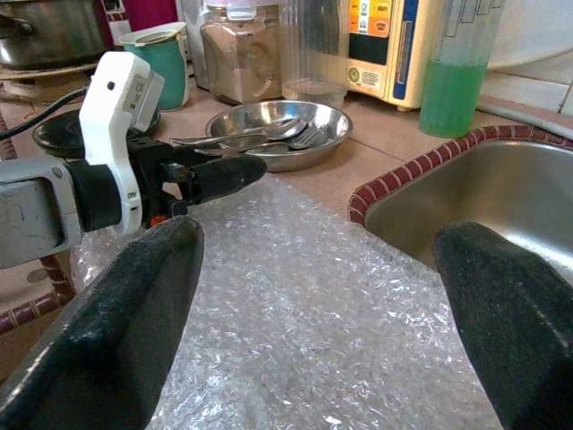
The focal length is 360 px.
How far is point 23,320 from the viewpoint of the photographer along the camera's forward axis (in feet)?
1.234

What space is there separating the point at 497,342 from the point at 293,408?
113mm

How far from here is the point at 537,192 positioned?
0.444m

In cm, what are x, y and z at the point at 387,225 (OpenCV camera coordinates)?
(10.5, 1.4, 36.7)

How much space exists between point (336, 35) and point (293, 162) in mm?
217

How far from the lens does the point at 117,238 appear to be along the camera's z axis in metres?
0.272

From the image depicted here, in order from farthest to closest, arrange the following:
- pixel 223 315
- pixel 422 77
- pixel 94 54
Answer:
pixel 94 54 > pixel 422 77 > pixel 223 315

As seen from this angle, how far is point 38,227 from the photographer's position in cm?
20.5

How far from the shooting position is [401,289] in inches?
8.28

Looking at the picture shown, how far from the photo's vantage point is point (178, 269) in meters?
0.081

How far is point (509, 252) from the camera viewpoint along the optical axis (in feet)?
0.241

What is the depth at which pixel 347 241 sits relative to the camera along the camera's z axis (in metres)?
0.250

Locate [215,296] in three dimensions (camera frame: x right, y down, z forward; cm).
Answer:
(-4.2, 5.1, 21.7)

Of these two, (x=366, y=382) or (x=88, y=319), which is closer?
(x=88, y=319)

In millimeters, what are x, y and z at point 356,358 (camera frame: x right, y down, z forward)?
(35, 72, 175)

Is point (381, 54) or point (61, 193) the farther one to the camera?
point (381, 54)

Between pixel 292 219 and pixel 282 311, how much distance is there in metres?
0.088

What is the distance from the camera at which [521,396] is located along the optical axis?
64 millimetres

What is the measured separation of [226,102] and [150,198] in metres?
0.352

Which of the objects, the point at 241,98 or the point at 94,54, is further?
the point at 94,54

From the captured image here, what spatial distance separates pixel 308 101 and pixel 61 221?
1.073ft

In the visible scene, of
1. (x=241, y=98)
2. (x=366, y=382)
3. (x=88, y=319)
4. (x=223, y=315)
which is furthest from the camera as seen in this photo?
(x=241, y=98)
